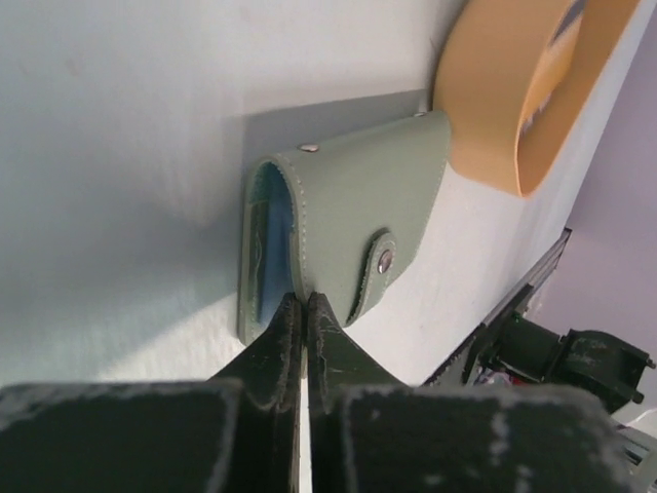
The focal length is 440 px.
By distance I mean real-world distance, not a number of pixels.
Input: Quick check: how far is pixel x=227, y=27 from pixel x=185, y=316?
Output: roughly 0.081 meters
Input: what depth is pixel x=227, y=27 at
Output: roughly 0.105 meters
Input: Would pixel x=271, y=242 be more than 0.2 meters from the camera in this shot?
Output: no
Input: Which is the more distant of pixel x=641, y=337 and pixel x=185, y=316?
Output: pixel x=641, y=337
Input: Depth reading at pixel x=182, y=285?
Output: roughly 0.126 meters
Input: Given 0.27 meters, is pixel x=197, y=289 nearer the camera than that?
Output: yes
